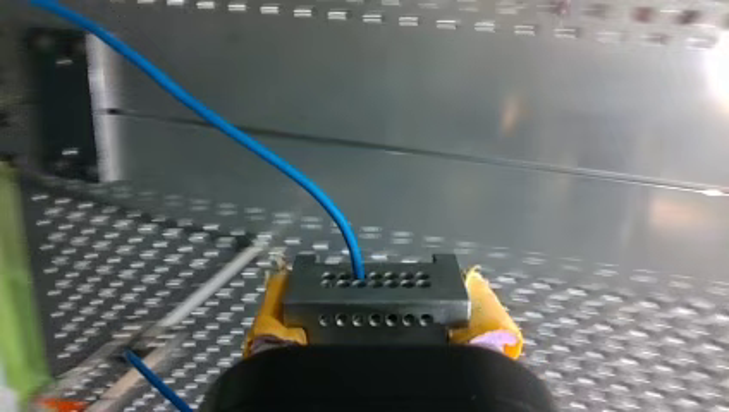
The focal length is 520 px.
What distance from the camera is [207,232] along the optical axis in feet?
1.172

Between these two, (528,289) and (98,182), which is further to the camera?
(98,182)

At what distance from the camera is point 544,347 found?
1.064 feet

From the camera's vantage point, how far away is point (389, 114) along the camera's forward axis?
0.296 metres

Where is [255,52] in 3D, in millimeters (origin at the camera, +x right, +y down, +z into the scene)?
(-65, -98, 303)

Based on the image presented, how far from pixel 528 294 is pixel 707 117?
5.19 inches

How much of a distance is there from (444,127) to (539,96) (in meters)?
0.052

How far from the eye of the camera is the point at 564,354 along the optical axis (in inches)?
12.69

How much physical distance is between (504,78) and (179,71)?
0.194 meters

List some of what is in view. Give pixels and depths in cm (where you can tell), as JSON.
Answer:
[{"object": "blue cable", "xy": [232, 131]}, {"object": "grey connector", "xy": [375, 301], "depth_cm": 11.2}]

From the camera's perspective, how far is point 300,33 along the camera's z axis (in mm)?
292

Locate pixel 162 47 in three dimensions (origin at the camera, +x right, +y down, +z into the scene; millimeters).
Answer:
(-124, -106, 316)

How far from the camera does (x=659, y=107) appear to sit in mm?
260

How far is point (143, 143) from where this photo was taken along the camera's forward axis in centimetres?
34.4

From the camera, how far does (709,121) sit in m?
0.256

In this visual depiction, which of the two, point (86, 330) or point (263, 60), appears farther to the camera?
point (86, 330)

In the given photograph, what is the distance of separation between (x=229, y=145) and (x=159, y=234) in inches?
3.61

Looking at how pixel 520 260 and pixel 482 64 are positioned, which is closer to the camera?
pixel 482 64
